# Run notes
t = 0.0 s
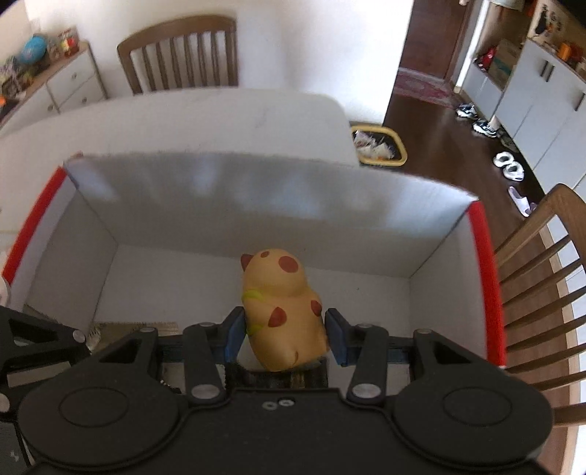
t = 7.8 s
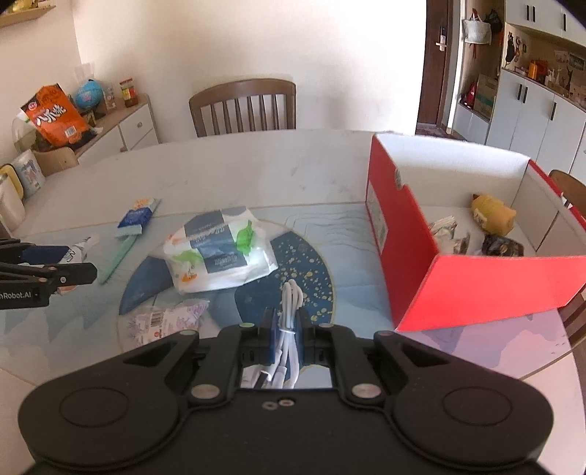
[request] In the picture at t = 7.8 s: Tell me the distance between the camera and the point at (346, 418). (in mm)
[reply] 48
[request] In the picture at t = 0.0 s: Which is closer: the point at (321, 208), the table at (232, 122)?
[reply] point at (321, 208)
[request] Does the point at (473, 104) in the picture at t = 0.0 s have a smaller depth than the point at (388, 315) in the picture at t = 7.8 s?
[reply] no
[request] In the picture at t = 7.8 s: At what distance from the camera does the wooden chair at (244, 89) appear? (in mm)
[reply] 982
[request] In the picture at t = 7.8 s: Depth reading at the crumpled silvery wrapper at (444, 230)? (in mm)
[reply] 270
